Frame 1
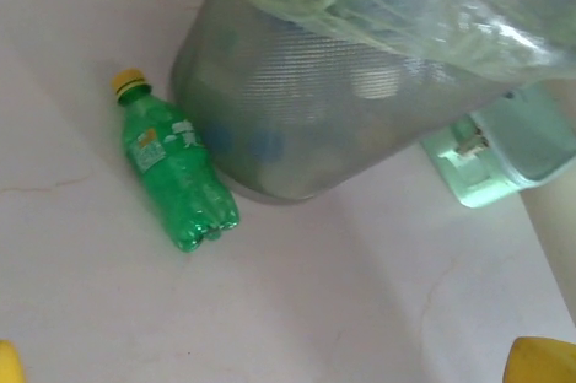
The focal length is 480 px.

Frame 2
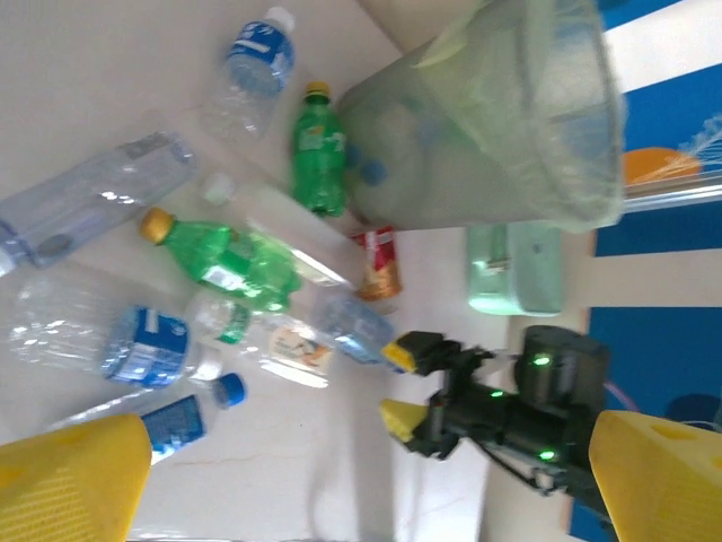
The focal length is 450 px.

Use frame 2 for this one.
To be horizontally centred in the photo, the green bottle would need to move right.
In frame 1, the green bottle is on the left.
